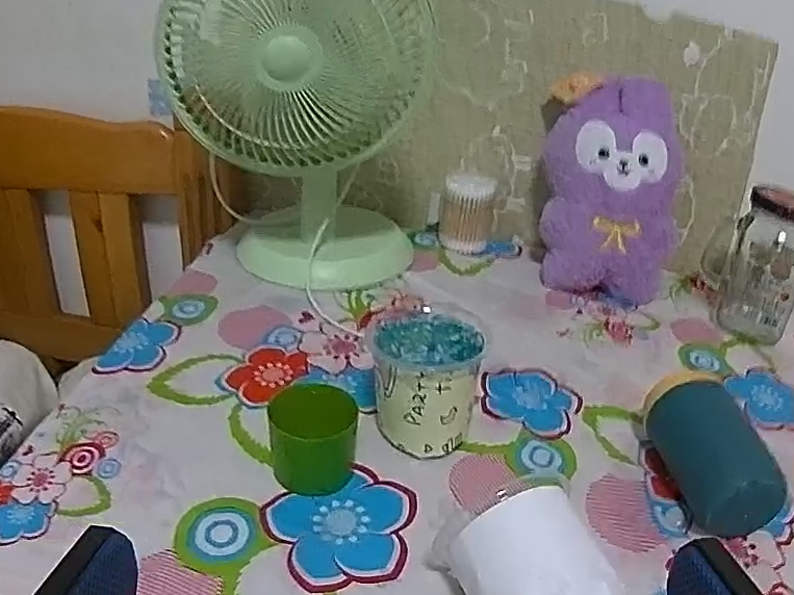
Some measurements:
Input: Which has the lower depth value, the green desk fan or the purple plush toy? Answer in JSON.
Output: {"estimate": "green desk fan"}
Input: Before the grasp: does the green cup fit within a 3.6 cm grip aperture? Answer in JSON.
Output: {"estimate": false}
